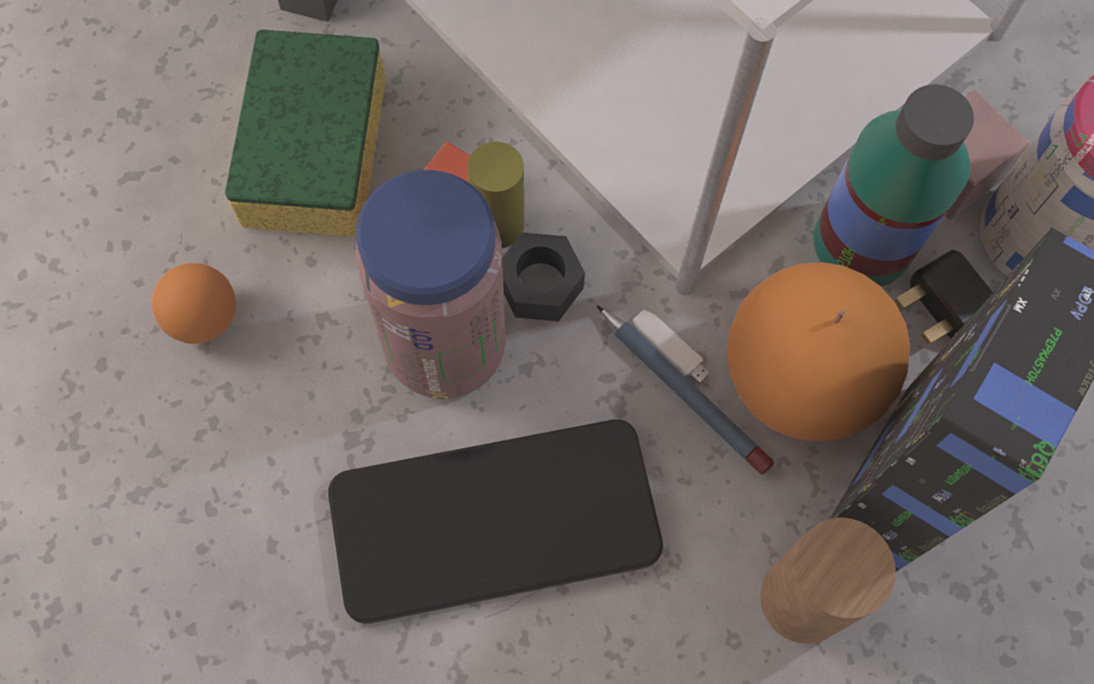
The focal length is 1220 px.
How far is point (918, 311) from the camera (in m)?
0.63
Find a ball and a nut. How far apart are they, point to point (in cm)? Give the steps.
Ball: pixel (193, 303), depth ≈ 58.2 cm
Nut: pixel (544, 254), depth ≈ 62.2 cm
Difference in the image plane ≈ 16.9 cm
Depth difference = 62.2 − 58.2 = 4.0 cm
Distance = √(difference in the image plane² + depth difference²) = √(16.9² + 4.0²) = 17.4 cm
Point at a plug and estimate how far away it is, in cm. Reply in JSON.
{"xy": [946, 293], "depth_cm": 60.9}
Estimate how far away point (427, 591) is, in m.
0.56
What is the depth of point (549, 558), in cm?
57.0
